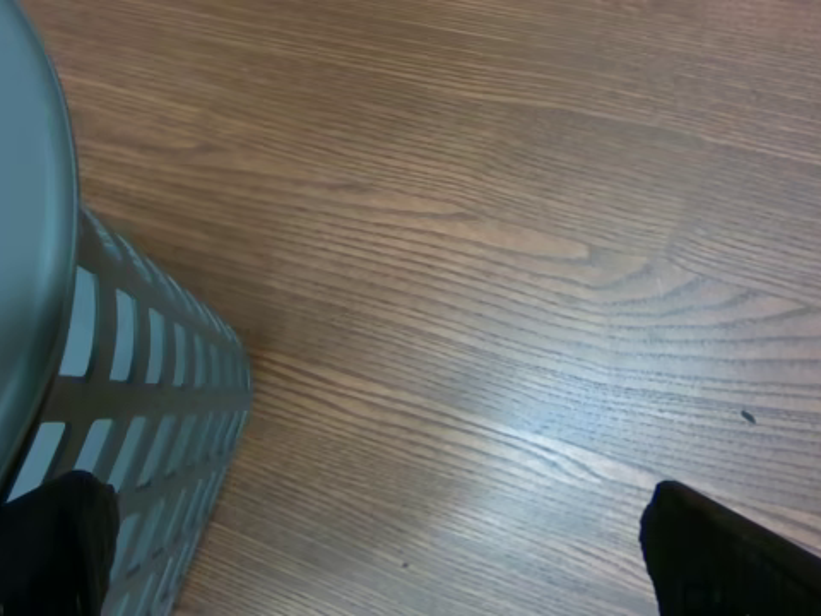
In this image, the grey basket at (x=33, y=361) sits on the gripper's left.
